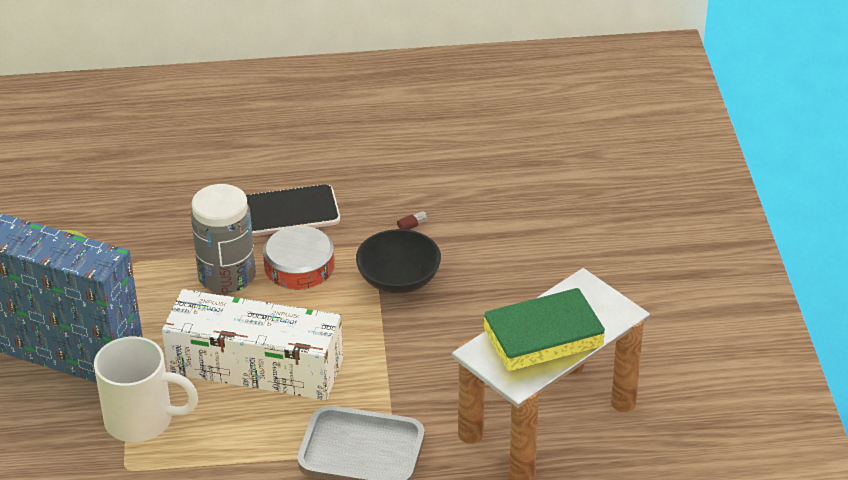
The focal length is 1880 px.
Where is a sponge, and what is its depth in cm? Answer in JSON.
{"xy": [543, 329], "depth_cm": 197.5}
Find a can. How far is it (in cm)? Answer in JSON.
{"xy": [298, 257], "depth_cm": 224.6}
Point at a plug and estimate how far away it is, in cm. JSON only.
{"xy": [411, 221], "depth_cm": 233.2}
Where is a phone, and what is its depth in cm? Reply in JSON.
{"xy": [293, 209], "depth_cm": 235.6}
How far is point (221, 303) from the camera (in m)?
2.135
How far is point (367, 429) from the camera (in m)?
2.078
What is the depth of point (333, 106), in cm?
253.0
